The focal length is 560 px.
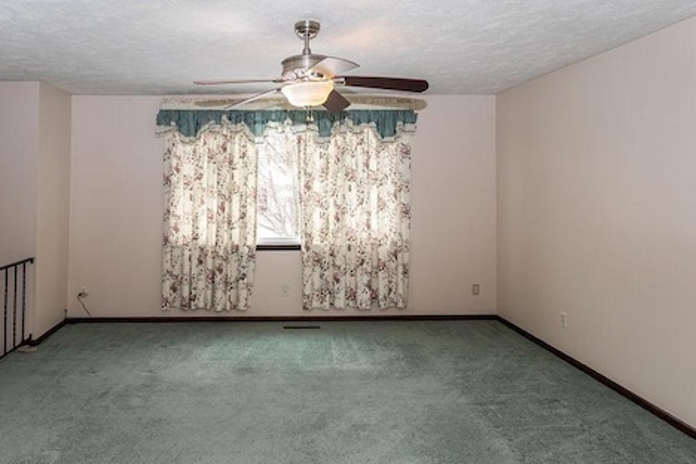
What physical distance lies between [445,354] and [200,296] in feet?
8.80

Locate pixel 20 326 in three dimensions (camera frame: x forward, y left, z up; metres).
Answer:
(5.15, 2.94, -0.85)

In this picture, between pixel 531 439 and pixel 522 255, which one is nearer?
pixel 531 439

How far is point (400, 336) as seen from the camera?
5331mm

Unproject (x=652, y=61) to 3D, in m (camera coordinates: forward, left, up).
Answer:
(3.42, -1.90, 1.06)

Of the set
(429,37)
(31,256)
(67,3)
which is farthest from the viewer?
(31,256)

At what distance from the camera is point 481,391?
3.80 metres

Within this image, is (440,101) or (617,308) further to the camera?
(440,101)

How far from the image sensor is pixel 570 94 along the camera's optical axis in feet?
14.5

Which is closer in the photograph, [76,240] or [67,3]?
[67,3]

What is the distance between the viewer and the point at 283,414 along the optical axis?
3.47 meters

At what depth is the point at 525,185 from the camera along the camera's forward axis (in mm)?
5291

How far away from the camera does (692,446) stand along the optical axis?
293 cm

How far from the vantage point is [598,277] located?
13.3ft

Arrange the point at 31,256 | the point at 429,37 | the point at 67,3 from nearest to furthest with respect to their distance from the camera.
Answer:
the point at 67,3 < the point at 429,37 < the point at 31,256

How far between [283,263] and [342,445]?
3.15 metres

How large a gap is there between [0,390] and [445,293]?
4.03 metres

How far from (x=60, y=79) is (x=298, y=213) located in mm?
2499

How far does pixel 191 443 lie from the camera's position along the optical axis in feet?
10.1

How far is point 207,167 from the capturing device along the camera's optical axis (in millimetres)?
5880

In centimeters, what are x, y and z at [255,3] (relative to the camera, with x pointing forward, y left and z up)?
(300, 49, 121)

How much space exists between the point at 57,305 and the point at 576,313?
192 inches

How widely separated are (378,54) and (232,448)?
2768mm
